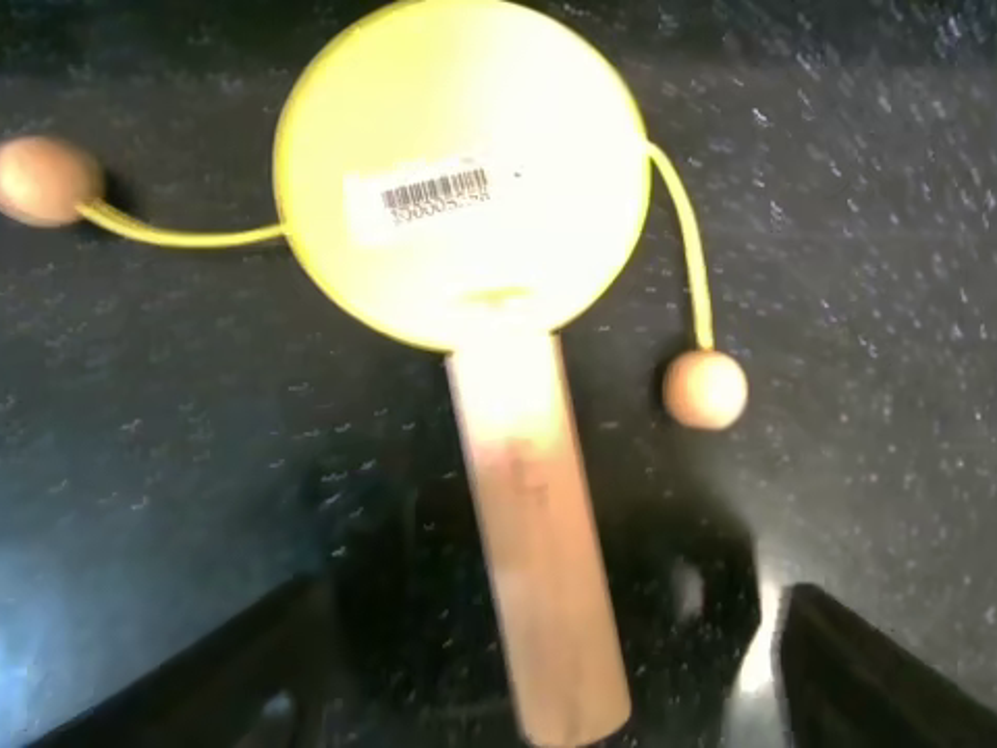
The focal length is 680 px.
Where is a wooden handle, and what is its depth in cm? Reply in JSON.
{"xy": [505, 372], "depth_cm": 9.2}
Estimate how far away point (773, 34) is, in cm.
11.1
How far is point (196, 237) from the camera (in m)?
0.100
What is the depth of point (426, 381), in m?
0.103
